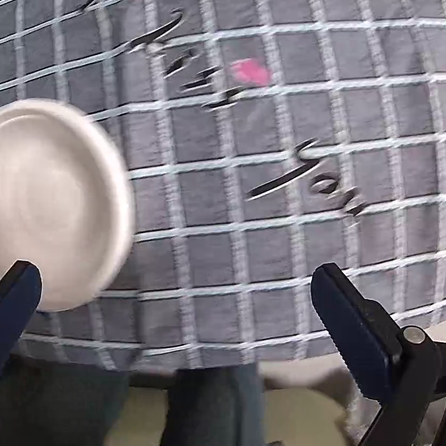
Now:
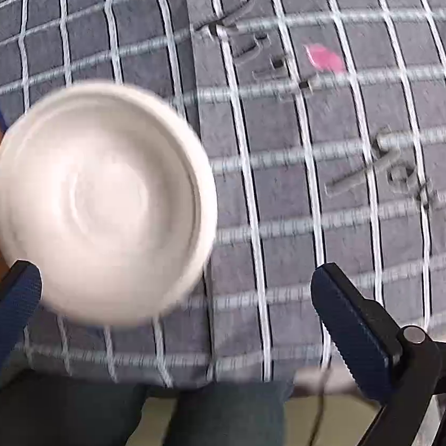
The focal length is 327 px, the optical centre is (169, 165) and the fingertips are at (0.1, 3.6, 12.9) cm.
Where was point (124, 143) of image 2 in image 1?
[62, 152]
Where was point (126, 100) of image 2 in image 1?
[56, 117]
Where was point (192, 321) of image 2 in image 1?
[124, 312]
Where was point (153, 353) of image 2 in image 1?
[93, 339]
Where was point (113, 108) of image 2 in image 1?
[50, 122]
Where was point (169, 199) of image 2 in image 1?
[97, 203]
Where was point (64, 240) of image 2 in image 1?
[15, 235]
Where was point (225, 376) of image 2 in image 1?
[156, 363]
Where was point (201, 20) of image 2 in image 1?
[135, 36]
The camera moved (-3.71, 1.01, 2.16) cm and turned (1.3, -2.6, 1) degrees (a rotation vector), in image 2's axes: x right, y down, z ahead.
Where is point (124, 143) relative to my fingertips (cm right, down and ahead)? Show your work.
Match in image 1: (62, 152)
Lens distortion: small
With the camera's turn undone = (62, 152) rotated by (-1.3, 2.6, -1) degrees = (78, 161)
Shift in x = 78 - 124 = -46 px
Pixels from centre = 78 - 169 = -91 px
Depth = (focal length * move right - pixels from centre * move ahead) / shift = (327 * (-3.71) - (-91) * 2.16) / (-46) = (-1213.17 - (-196.56)) / (-46) = -1016.61 / (-46) = 22.1 cm
Right of the camera = (x - centre x) * depth / focal length = (124 - 169) * 22.1 / 327 = -3.0 cm
Down from the camera = (y - centre y) * depth / focal length = (143 - 165) * 22.1 / 327 = -1.5 cm
Offset = (right, down, depth) - fingertips = (-3.0, -1.5, 22.1) - (0.1, 3.6, 12.9) = (-3.1, -5.1, 9.2) cm
Between the fingers? no
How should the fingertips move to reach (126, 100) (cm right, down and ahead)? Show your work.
Match in image 1: (56, 117)
Lens distortion: too large to triangulate
Estimated depth: about 19.9 cm
Right of the camera = (x - centre x) * depth / focal length = (126 - 169) * 19.9 / 327 = -2.6 cm
Down from the camera = (y - centre y) * depth / focal length = (100 - 165) * 19.9 / 327 = -4.0 cm
Offset = (right, down, depth) - fingertips = (-2.6, -4.0, 19.9) - (0.1, 3.6, 12.9) = (-2.7, -7.6, 7.0) cm
Between the fingers? no
